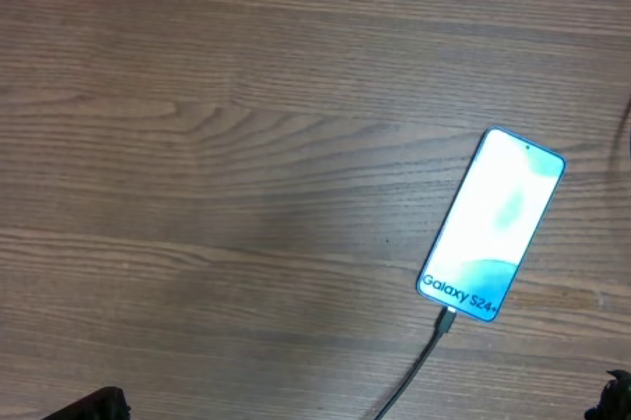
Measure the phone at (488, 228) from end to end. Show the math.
Real size ≈ 15.7 cm
Edges: (453, 307), (529, 141)
Apparent size = √((529 − 453)² + (307 − 141)²) = 183 px
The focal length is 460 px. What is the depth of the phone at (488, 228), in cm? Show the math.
Distance = focal length × real size / apparent size = 460 × 15.7 / 183 = 39.5 cm
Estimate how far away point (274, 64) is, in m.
0.39
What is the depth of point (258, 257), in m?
0.40
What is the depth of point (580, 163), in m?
0.40
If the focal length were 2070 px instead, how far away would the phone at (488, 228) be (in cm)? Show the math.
Distance = focal length × real size / apparent size = 2070 × 15.7 / 183 = 177.6 cm
